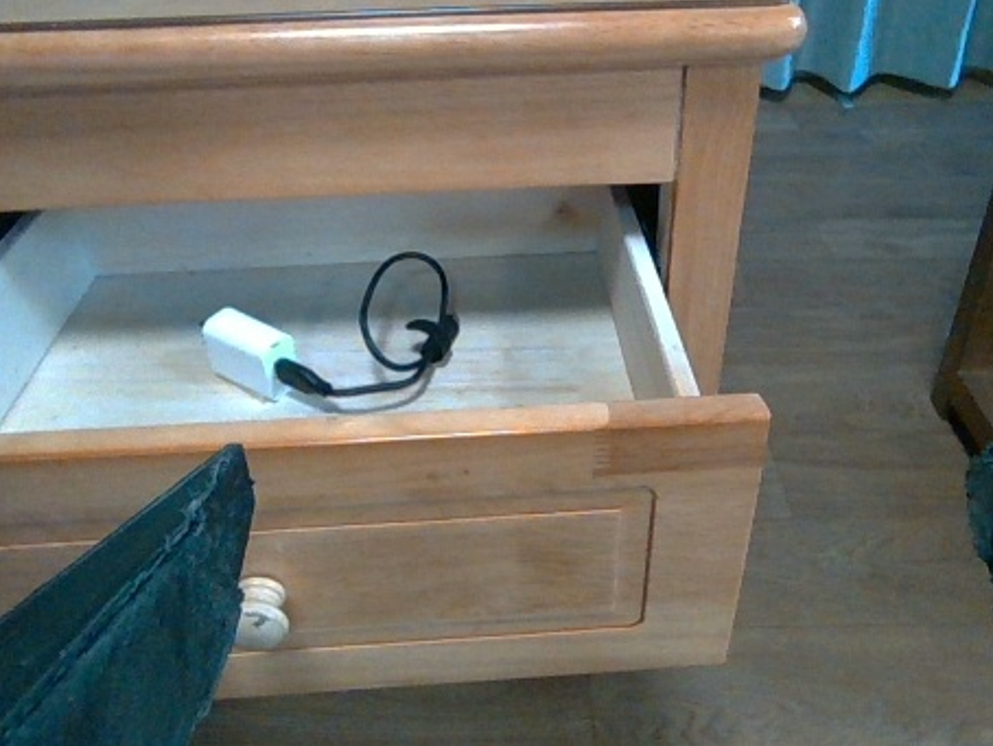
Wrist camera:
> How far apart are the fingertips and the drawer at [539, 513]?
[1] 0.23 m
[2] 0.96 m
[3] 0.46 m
[1]
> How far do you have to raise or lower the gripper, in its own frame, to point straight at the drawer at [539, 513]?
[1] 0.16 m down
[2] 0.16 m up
[1]
